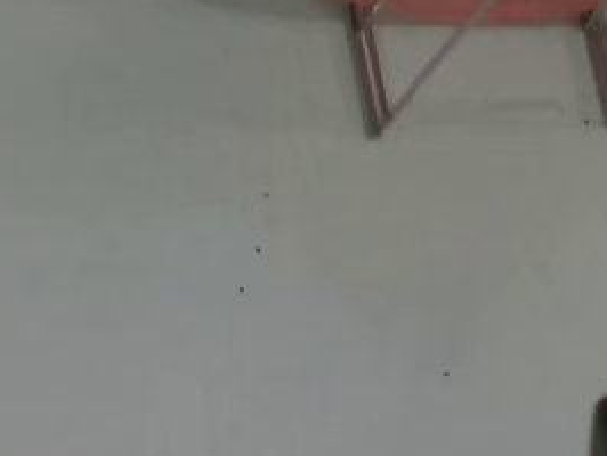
<question>Checking: how far is the point at (x=484, y=384) from my camera right now? Tell me briefly.</question>
<answer>About 355 mm from the camera.</answer>
<question>From the camera, how far is the point at (x=76, y=158)? Tell me briefly.</question>
<answer>Approximately 360 mm.</answer>
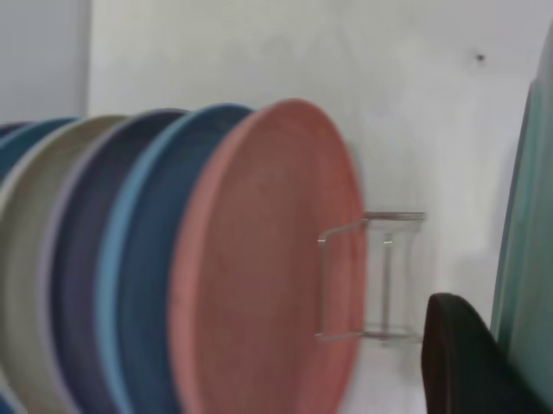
<question>Checking: how far is the point at (x=495, y=113) from my camera right now? Tell me briefly.</question>
<answer>About 304 mm from the camera.</answer>
<question>From the camera, how far is the point at (x=262, y=35)? Tell me briefly.</question>
<answer>Approximately 392 mm.</answer>
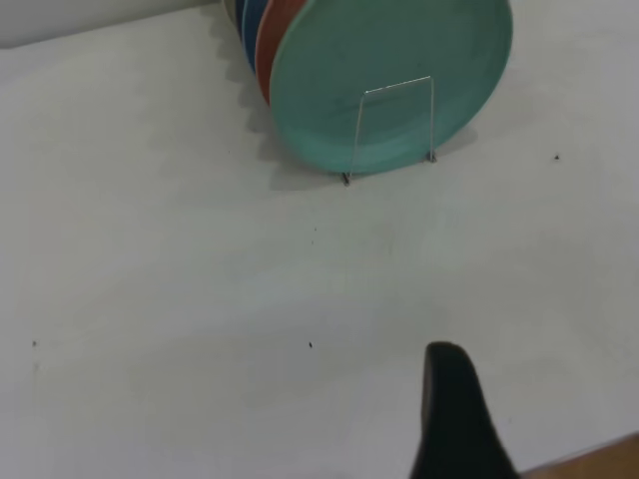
<question>Checking: how far is the point at (x=578, y=44) from my camera right now? Tell me briefly.</question>
<answer>About 586 mm from the camera.</answer>
<question>From the camera, how far is the point at (x=91, y=265)? Tell me briefly.</question>
<answer>Approximately 456 mm.</answer>
